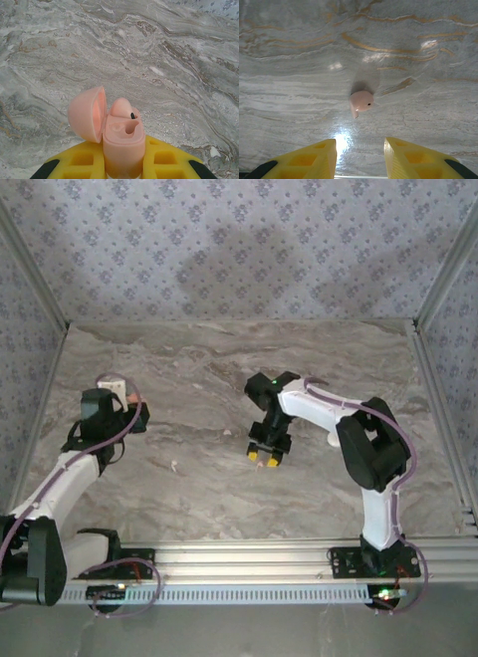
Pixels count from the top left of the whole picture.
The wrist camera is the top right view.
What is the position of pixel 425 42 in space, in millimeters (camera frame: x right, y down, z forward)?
(35, -25, 76)

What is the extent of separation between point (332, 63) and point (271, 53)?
40 mm

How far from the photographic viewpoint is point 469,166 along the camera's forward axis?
17.2 cm

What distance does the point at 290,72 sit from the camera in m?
0.10

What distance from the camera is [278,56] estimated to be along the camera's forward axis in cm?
9.4

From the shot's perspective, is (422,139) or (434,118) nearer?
(434,118)

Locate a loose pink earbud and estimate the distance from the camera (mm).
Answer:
[360,101], 101 mm

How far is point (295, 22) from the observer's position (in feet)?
0.25

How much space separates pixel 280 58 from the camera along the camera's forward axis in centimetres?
9.5

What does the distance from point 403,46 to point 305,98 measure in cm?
8.6

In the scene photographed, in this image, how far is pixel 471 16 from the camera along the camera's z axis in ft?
0.21

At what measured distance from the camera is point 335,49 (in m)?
0.09

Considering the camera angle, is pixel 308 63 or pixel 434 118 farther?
pixel 434 118

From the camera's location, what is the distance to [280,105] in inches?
5.25

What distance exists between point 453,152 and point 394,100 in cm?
10.5

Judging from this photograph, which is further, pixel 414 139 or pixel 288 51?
pixel 414 139

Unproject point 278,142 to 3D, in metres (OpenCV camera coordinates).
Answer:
(-0.109, 0.072, 0.196)

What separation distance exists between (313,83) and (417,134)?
105mm
